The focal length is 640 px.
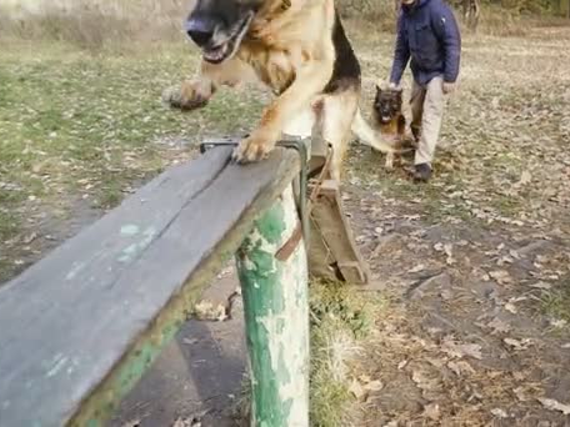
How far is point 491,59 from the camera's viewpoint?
1693 centimetres

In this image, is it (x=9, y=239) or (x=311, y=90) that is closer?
(x=311, y=90)

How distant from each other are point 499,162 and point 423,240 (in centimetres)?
261

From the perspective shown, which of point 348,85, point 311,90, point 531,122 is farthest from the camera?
point 531,122

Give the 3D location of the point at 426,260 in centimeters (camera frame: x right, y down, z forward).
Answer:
(113, 37, 509)

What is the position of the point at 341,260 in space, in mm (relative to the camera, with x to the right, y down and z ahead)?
(361, 297, 4062)

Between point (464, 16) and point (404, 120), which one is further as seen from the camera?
point (464, 16)

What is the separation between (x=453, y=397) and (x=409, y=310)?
943 mm

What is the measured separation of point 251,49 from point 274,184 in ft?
4.10

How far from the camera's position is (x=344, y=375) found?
3.55 m

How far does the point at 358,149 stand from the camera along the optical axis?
824 cm

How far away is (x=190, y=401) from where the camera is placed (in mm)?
3444

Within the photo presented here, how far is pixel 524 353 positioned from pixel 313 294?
137 centimetres

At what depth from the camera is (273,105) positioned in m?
2.67

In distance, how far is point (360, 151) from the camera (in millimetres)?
8127

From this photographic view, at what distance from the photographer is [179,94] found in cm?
299

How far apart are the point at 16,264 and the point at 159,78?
8.20 metres

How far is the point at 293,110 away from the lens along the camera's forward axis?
2.70 m

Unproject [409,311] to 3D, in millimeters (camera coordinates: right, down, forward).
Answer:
(838, 661, 4300)

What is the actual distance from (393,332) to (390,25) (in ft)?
61.8

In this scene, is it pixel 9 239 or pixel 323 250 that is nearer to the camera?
pixel 323 250

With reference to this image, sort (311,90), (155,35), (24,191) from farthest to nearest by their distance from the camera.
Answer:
(155,35) → (24,191) → (311,90)

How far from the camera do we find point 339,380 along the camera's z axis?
11.4ft
